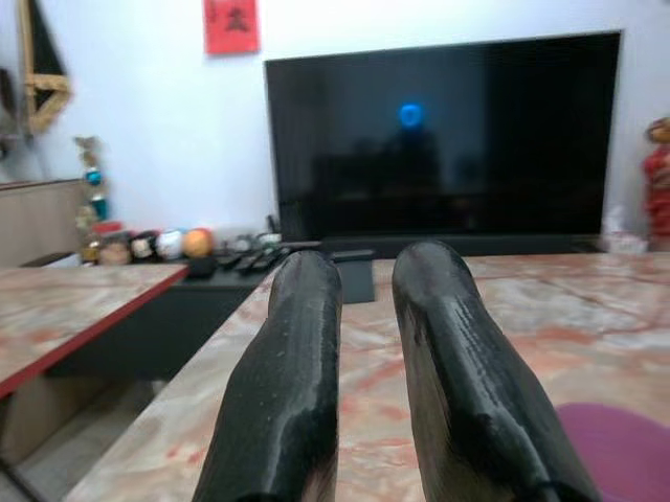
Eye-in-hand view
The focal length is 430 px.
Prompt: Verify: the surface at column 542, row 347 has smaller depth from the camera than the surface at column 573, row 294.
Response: yes

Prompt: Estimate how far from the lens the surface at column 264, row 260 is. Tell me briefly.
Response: 1503 millimeters.

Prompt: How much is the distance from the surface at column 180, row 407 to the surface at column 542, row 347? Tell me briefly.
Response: Best guess: 413 millimeters.

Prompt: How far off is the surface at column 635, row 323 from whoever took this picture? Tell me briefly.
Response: Maybe 538 millimeters.

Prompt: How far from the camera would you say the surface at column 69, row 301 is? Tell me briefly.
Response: It's roughly 797 millimeters from the lens.

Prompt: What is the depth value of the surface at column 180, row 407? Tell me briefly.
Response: Maybe 440 millimeters.

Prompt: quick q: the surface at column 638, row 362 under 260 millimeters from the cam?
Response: no

